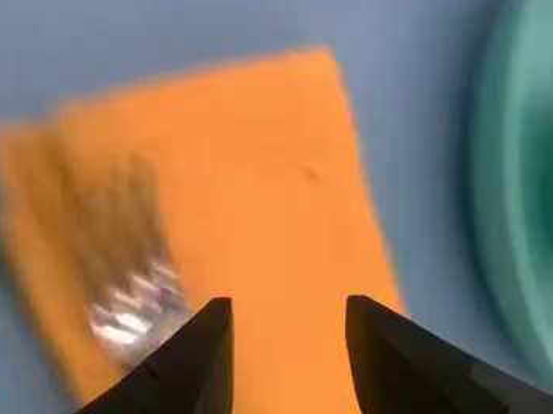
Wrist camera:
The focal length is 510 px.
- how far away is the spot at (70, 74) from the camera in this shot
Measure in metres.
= 0.135
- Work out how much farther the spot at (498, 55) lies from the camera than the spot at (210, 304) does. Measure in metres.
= 0.119
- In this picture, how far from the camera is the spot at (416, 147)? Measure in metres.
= 0.209
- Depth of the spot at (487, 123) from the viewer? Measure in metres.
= 0.219
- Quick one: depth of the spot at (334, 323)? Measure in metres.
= 0.173
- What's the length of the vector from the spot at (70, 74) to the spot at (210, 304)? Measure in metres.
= 0.078
